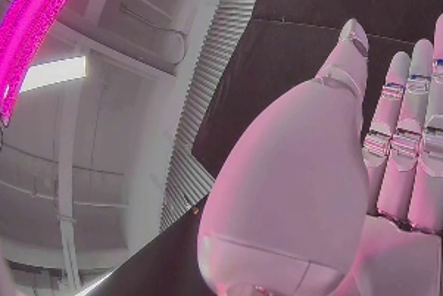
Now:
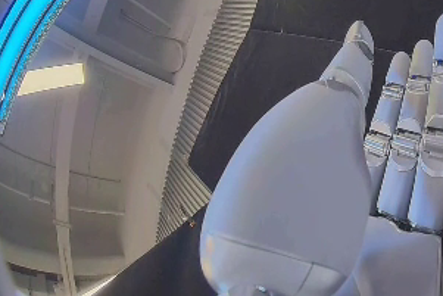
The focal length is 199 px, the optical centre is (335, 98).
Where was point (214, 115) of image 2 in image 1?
[216, 105]
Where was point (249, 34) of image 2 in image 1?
[250, 24]
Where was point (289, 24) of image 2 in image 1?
[290, 13]
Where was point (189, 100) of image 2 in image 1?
[191, 91]
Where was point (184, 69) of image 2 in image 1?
[186, 60]
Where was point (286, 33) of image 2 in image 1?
[287, 22]
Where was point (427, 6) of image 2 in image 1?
out of view
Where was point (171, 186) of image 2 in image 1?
[174, 176]
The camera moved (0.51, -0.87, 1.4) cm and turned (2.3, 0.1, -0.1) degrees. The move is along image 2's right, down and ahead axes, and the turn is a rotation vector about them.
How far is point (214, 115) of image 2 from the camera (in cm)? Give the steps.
In image 1: (216, 105)
Lens distortion: too large to triangulate
Estimated depth ≈ 97.3 cm
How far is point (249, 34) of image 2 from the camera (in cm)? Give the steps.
In image 1: (250, 24)
Lens distortion: too large to triangulate
Estimated depth ≈ 101.7 cm
